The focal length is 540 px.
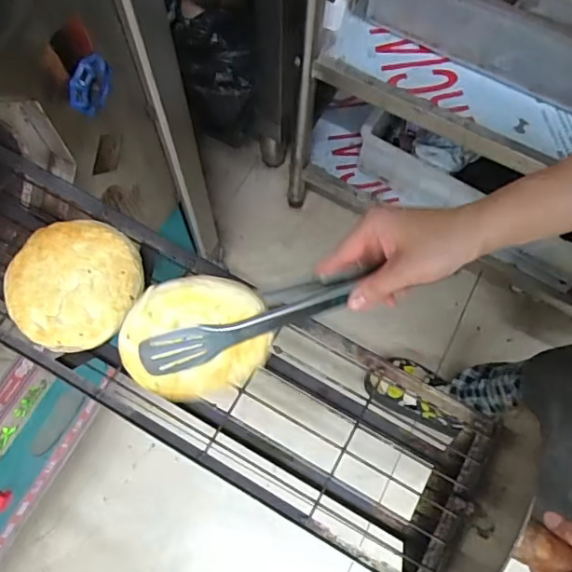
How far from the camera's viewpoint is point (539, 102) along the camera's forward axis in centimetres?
81.8

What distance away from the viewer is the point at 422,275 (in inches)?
16.41

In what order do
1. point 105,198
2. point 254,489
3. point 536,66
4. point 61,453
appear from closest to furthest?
1. point 254,489
2. point 105,198
3. point 536,66
4. point 61,453

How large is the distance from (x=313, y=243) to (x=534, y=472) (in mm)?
945

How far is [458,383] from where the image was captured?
1.02 m

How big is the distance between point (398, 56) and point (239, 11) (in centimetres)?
50.3

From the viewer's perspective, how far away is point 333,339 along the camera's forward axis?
50.9cm

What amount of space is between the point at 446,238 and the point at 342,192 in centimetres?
76.8

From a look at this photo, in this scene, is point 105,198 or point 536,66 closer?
point 105,198

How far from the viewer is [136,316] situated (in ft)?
1.29

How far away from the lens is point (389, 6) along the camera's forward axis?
0.84m

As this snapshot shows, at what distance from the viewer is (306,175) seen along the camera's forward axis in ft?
3.82

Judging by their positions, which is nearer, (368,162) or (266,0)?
(266,0)

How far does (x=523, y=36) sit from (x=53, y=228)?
67.4 centimetres

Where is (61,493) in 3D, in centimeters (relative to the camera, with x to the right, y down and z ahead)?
(-46.1, 42.5, 110.0)

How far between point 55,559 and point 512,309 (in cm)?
109.4

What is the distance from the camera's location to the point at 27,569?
3.399ft

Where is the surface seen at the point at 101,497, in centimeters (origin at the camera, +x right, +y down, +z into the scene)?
(-37.8, 43.4, 109.9)

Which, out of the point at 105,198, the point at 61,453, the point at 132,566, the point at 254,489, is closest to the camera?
the point at 254,489

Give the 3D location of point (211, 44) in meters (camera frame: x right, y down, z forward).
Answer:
(-0.162, -0.530, 1.177)

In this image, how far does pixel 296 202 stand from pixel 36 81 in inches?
34.30

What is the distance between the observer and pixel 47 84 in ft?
1.64

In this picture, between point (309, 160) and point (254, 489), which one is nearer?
point (254, 489)
